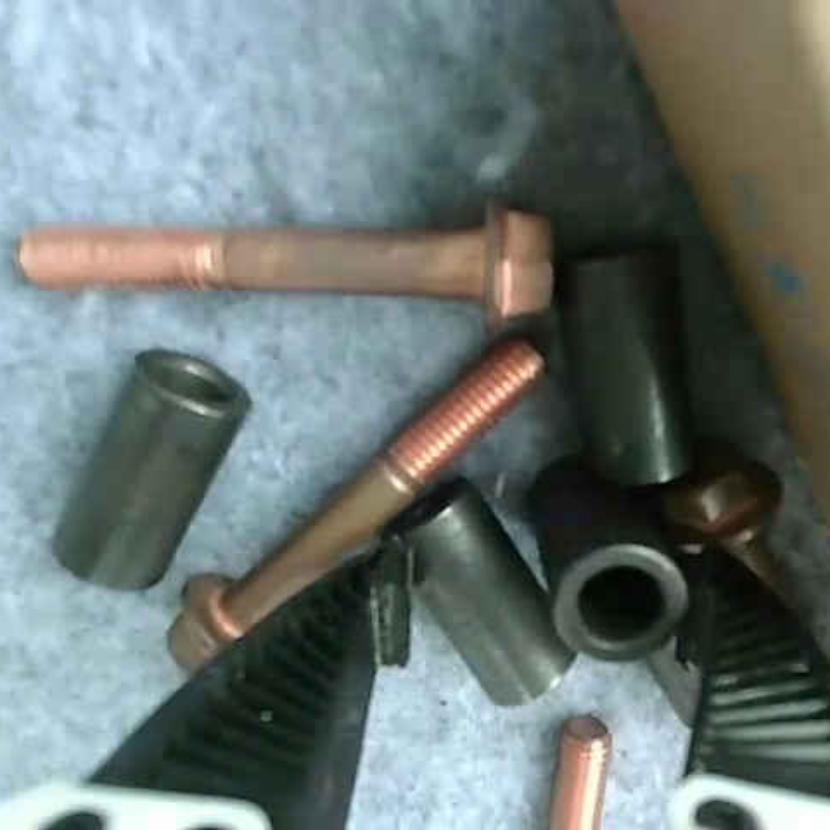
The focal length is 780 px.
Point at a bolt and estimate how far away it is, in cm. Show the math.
Pixel: (497, 263)
Endpoints: (38, 284), (551, 262)
Span in the image = sqrt((551 - 38)^2 + (284 - 262)^2) = 513 px
True span: about 6.9 cm
Depth = focal length * true span / span in the image = 780 * 6.9 / 513 = 10.5 cm
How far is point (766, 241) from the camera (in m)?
0.089
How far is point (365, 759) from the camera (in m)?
0.144
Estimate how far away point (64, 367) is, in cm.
11.6
